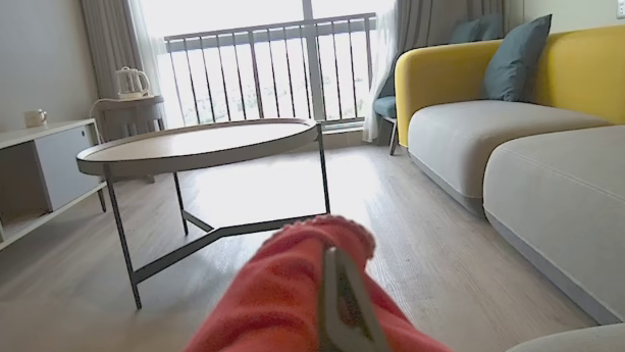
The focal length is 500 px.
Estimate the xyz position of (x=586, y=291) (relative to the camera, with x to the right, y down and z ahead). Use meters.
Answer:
(0.566, 0.237, 1.024)

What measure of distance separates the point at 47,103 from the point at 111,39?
74.7 cm

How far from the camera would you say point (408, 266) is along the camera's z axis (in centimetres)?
150.3

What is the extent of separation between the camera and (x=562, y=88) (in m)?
1.960

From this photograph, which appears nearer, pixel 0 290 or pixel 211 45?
pixel 0 290

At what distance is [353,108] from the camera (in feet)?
11.474

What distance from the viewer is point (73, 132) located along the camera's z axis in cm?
228.7

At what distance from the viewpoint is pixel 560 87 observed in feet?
6.479

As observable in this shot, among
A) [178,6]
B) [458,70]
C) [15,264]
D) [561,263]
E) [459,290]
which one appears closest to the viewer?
[561,263]

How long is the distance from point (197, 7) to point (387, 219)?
221.0 centimetres

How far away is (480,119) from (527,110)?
0.717 feet

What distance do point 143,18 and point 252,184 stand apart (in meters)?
1.391

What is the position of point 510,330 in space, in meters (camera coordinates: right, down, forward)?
(0.445, 0.346, 1.120)

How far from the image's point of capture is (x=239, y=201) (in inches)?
93.21

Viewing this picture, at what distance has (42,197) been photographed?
2.014 meters

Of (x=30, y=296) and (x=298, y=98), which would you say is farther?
(x=298, y=98)

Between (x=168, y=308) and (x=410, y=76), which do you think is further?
(x=410, y=76)

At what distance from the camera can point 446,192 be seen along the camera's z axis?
210.1 cm

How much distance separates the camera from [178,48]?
133.67 inches

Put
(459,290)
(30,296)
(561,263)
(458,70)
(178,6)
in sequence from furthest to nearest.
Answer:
(178,6), (458,70), (30,296), (459,290), (561,263)

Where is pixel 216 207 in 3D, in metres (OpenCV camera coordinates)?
(-0.438, 0.145, 2.315)

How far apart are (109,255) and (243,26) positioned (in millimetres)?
1990

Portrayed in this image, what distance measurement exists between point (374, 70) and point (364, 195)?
142.0cm
